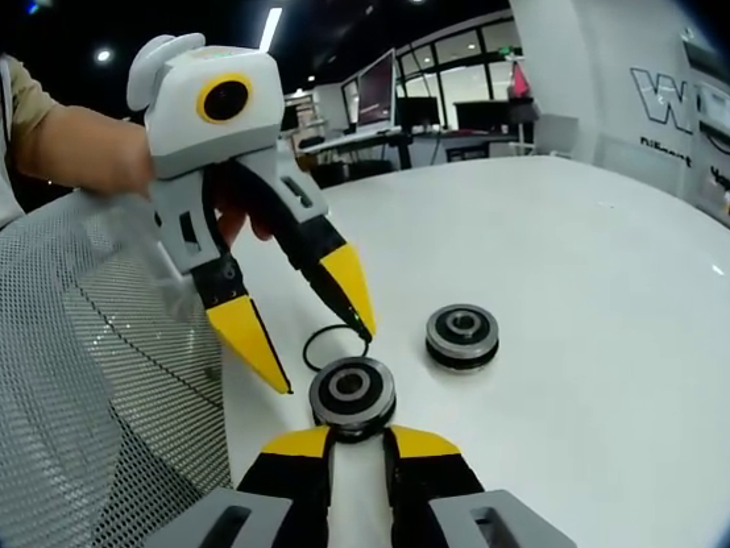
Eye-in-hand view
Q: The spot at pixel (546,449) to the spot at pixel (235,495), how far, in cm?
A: roughly 12.8 cm
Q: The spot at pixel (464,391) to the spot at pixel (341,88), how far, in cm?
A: roughly 534.4 cm
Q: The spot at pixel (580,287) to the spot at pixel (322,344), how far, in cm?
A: roughly 21.4 cm
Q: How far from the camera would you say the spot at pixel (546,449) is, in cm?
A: Approximately 9.0 cm.
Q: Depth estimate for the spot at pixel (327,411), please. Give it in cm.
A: It's 11.4 cm away.
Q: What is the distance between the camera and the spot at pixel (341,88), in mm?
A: 4217 mm from the camera.
